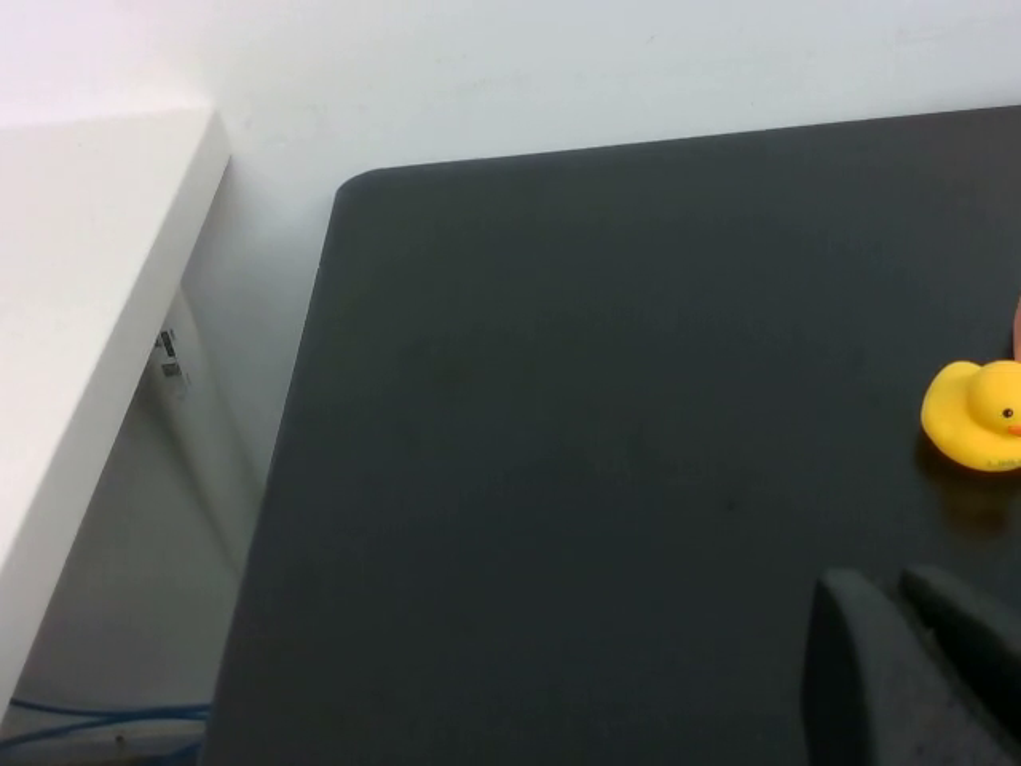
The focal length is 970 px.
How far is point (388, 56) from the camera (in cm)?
62.3
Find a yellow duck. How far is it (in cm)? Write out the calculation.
Location: (977, 414)
Edge pixels: (970, 363), (970, 466)
Apparent size = 466 − 363 = 103 px
Physical size ≈ 4.3 cm
Depth = focal length × physical size ÷ apparent size = 970 × 4.3 ÷ 103 = 40.5 cm
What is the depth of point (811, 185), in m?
0.58
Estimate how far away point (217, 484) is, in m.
0.85
